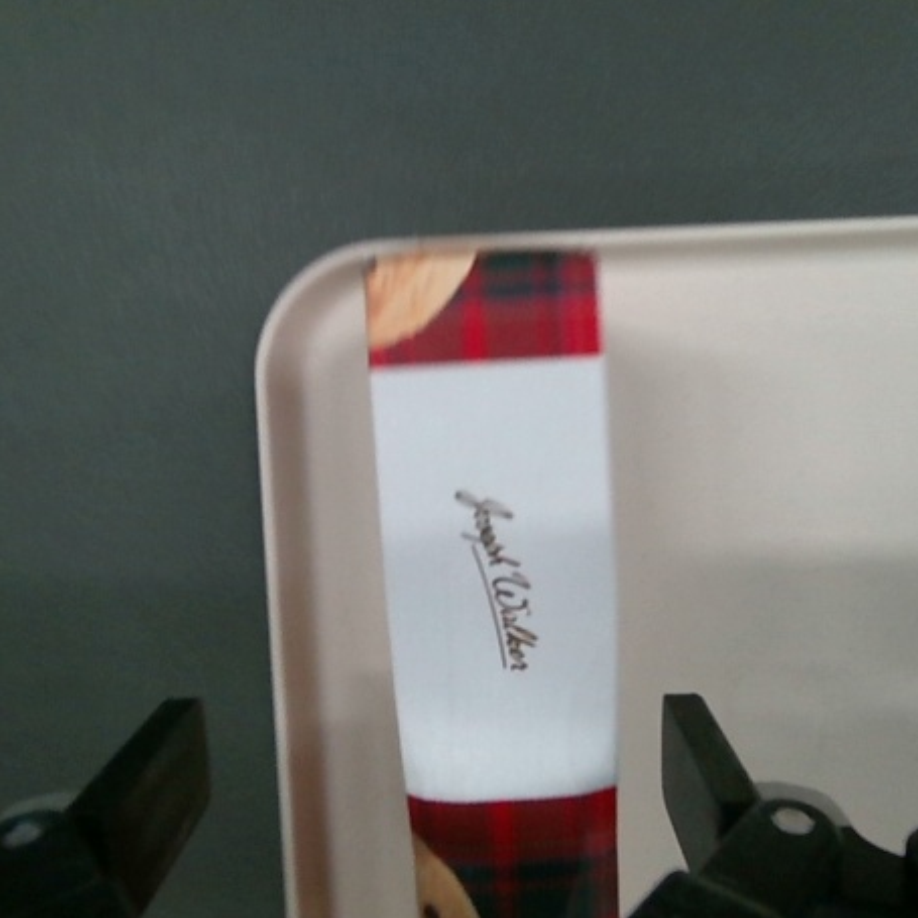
### I need to know whether the tray at pixel (x=868, y=416) is less than 300 mm from the hand's fingertips.
Yes

